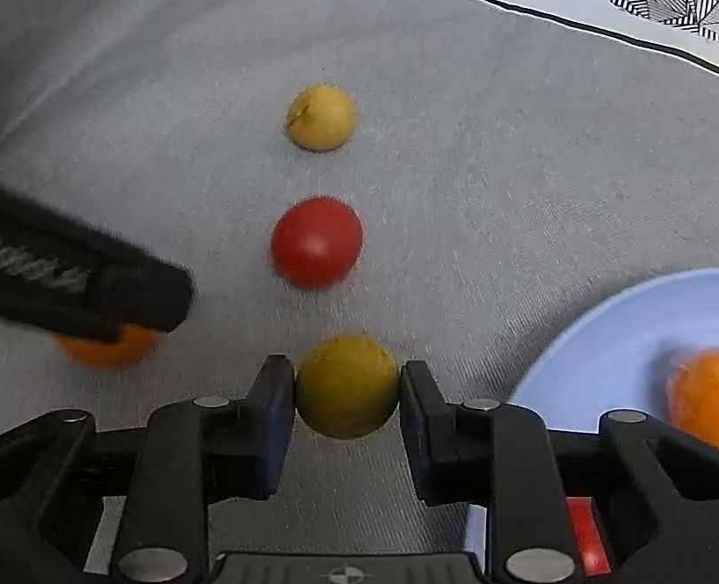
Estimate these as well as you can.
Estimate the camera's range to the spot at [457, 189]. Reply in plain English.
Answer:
The spot at [457, 189] appears at a camera distance of 25.9 cm.
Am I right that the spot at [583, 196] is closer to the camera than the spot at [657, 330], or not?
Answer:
no
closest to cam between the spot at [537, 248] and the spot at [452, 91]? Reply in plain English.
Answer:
Between the spot at [537, 248] and the spot at [452, 91], the one more in the foreground is the spot at [537, 248].
